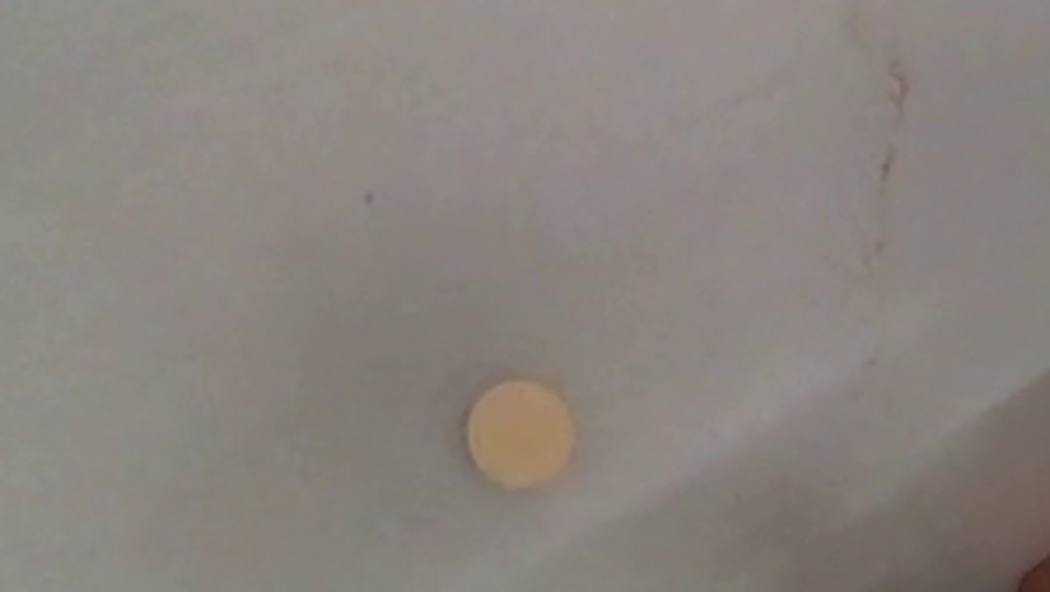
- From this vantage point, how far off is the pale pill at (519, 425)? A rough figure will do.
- about 0.15 m
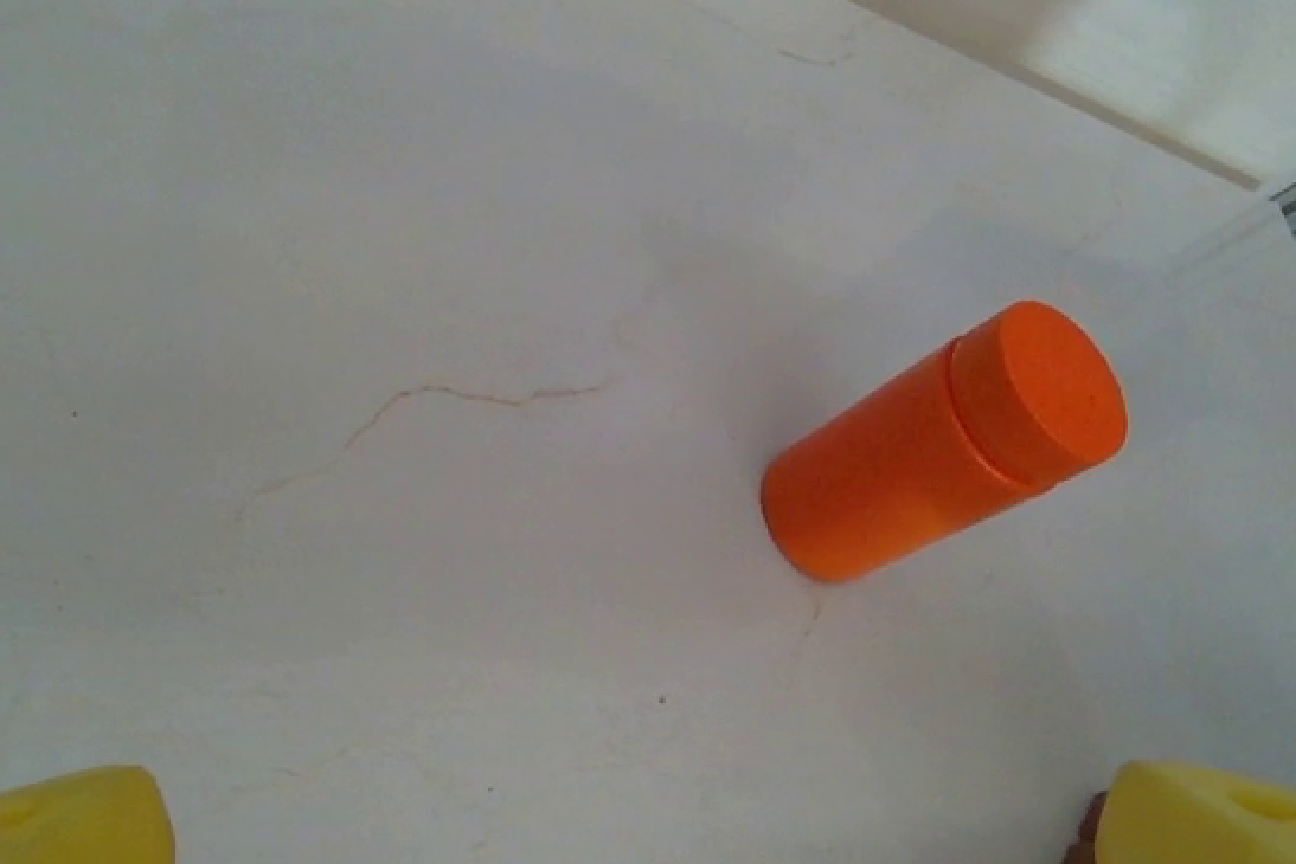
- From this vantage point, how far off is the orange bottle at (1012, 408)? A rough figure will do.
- about 0.25 m
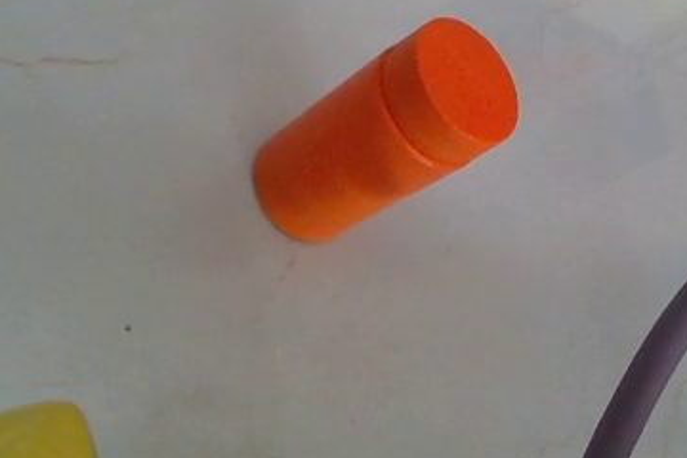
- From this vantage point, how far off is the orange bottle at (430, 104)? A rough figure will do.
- about 0.25 m
